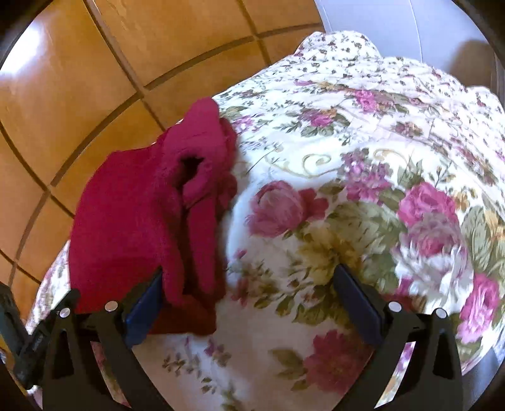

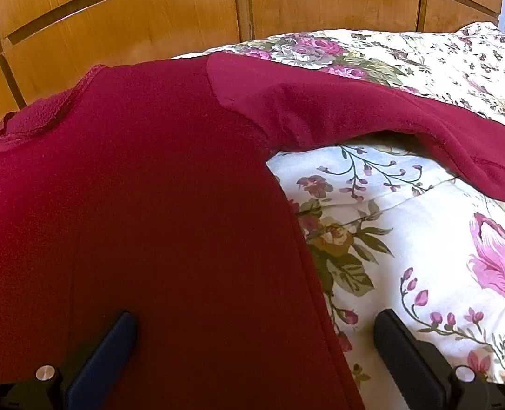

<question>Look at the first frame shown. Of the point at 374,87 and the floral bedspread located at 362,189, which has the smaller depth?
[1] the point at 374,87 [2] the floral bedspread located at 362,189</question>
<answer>2</answer>
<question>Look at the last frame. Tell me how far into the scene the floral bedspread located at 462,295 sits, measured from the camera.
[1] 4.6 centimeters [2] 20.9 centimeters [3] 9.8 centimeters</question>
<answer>3</answer>
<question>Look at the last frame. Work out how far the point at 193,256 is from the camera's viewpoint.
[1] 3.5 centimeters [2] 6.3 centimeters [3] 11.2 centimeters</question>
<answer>3</answer>
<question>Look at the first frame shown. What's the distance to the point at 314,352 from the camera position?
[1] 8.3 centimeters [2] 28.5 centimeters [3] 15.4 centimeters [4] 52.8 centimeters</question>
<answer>1</answer>
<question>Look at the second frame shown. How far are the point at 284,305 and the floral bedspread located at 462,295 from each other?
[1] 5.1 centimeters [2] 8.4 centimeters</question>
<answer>2</answer>
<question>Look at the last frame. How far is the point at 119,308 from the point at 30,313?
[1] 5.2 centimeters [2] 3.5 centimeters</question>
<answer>1</answer>
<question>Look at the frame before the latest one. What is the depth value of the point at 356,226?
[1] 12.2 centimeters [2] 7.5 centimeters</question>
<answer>1</answer>
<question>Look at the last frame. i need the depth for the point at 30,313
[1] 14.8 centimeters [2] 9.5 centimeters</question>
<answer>2</answer>
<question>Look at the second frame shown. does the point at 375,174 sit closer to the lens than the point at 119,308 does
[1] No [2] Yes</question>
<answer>1</answer>
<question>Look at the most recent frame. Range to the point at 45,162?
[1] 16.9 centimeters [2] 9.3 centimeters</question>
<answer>1</answer>
